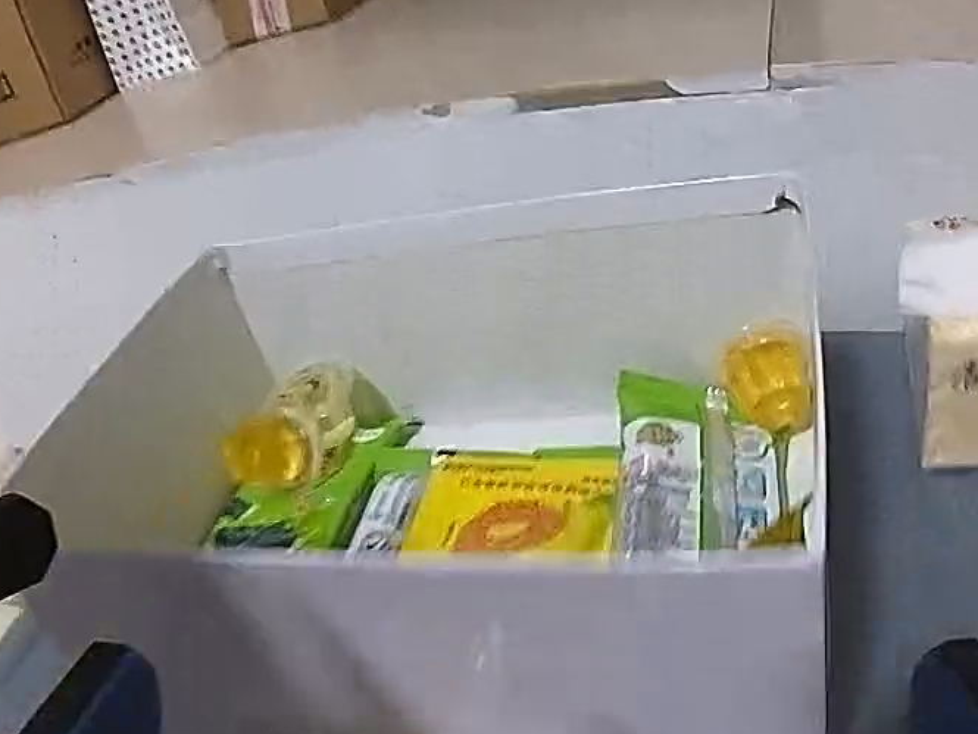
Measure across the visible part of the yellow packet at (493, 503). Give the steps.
True size: about 8.1 cm
Edges: (421, 503), (614, 503)
Size in pixels = 614 - 421 = 193 px
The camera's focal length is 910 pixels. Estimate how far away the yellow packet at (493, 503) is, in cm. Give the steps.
Distance = focal length * true size / size in pixels = 910 * 8.1 / 193 = 38.2 cm
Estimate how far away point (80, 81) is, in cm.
80.0
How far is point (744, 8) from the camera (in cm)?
53.9
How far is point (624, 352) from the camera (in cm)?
41.1
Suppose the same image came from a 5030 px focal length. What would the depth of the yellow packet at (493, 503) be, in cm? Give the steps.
Distance = focal length * true size / size in pixels = 5030 * 8.1 / 193 = 211.1 cm
